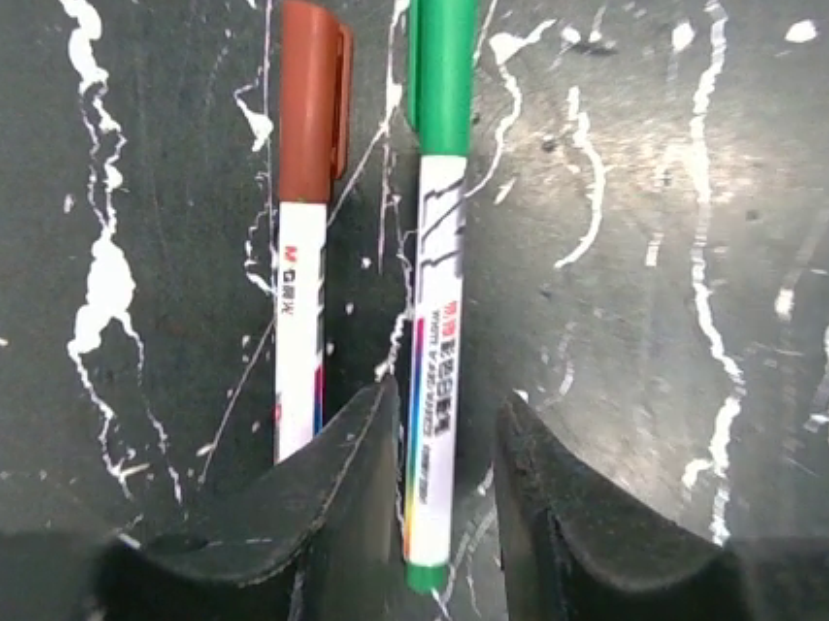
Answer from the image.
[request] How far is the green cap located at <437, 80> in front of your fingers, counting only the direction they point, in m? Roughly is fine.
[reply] 0.06 metres
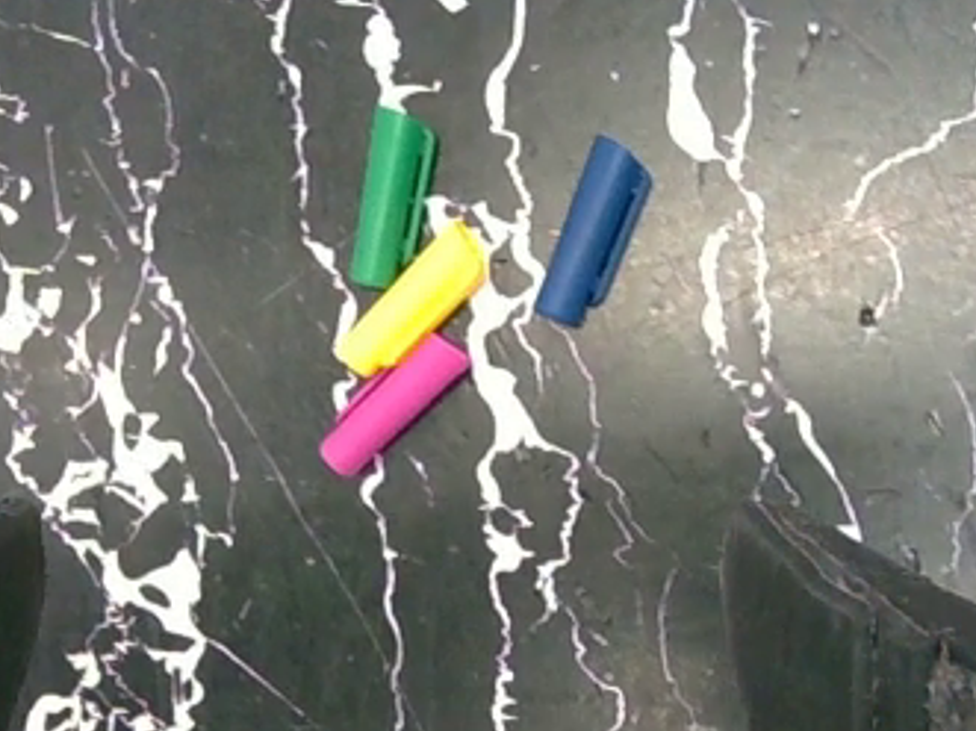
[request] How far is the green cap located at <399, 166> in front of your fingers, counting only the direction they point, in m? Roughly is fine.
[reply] 0.13 metres
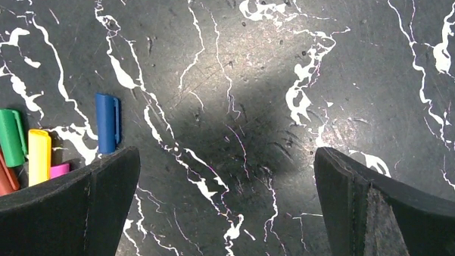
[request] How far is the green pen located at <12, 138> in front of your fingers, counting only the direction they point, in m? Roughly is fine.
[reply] 0.04 metres
